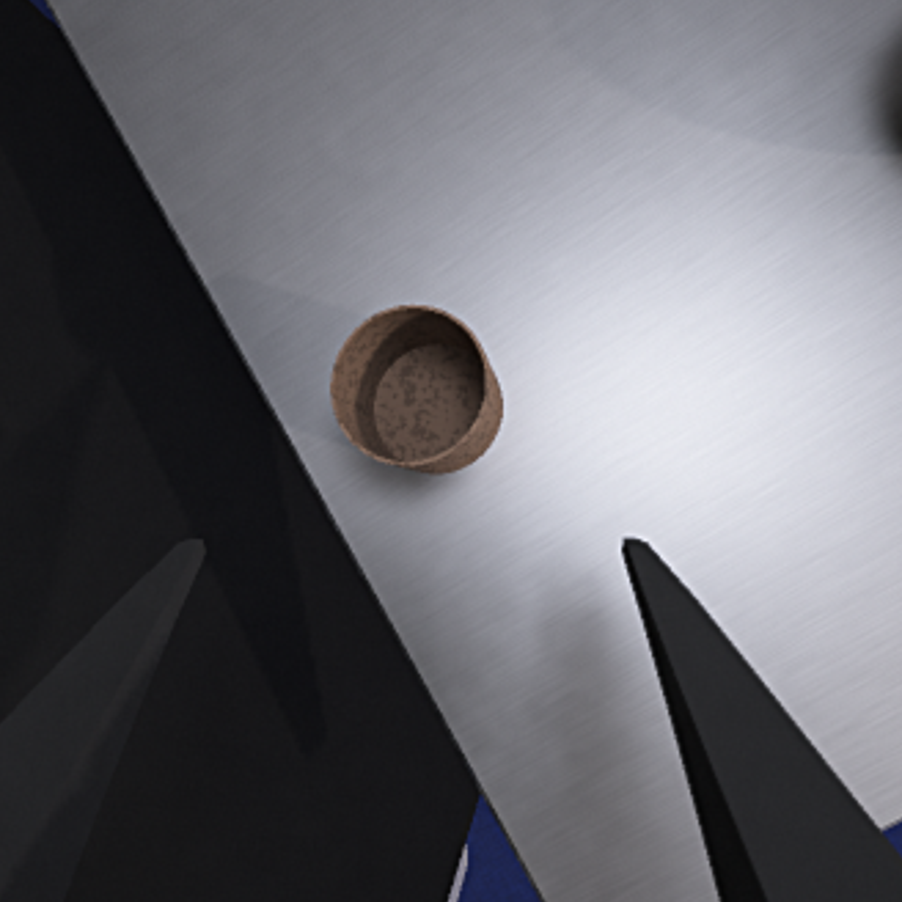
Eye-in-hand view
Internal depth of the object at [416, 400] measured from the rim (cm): 3.8
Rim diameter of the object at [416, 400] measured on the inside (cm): 4.2
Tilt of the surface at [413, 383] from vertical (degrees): 90
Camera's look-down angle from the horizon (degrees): 79
